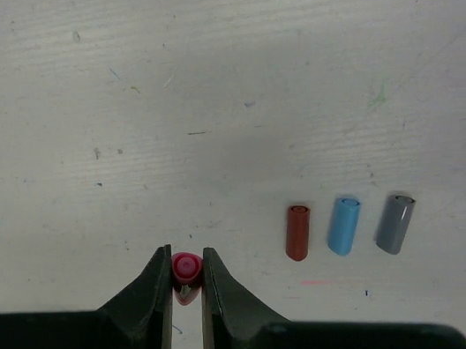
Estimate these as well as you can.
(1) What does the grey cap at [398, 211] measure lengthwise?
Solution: ~3.1 centimeters
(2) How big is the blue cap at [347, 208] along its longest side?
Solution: ~3.1 centimeters
